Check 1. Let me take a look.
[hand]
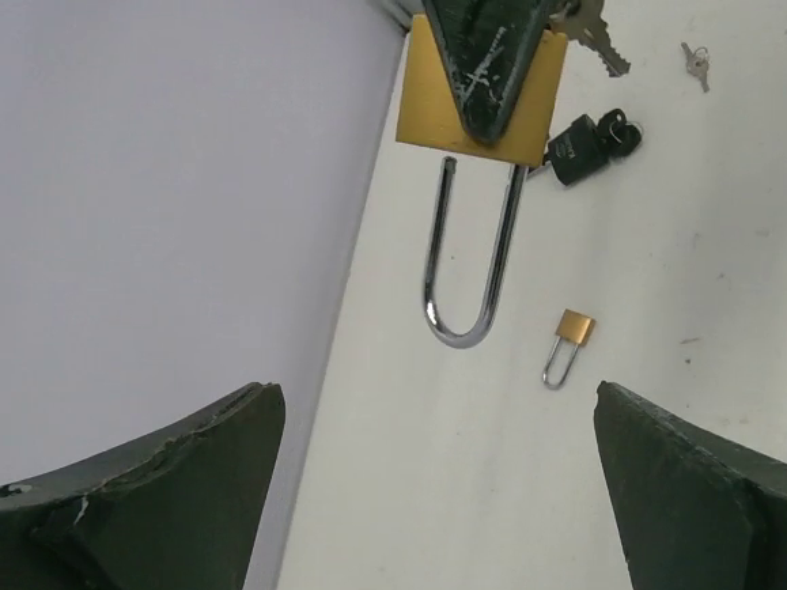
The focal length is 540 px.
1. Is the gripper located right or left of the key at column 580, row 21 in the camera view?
Left
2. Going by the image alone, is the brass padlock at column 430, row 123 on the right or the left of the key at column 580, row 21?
Left
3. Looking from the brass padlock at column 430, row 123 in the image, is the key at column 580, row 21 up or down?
Up
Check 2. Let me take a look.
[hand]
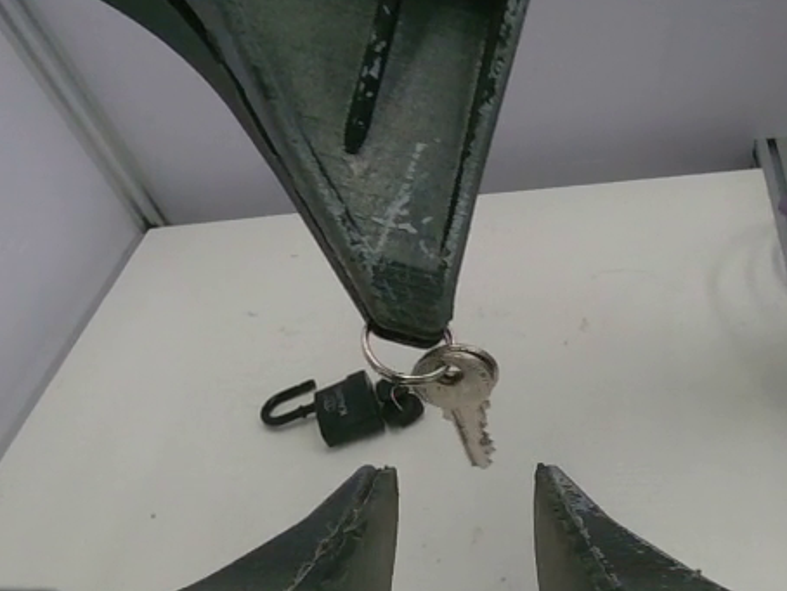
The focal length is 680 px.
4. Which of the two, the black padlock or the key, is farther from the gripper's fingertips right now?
The black padlock
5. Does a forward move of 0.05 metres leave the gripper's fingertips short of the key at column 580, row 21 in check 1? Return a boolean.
True
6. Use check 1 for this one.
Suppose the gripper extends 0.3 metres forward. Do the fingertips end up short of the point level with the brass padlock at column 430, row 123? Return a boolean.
False
